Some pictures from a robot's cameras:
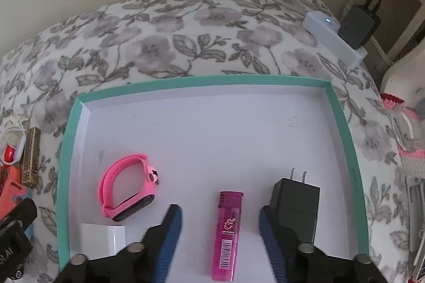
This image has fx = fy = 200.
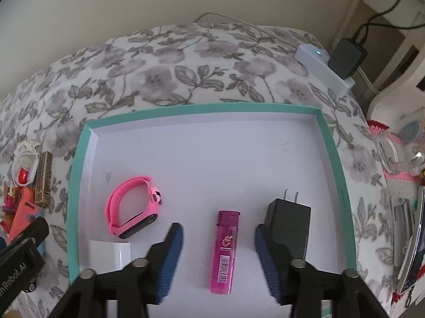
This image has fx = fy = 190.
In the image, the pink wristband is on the left.
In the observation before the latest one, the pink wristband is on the left.
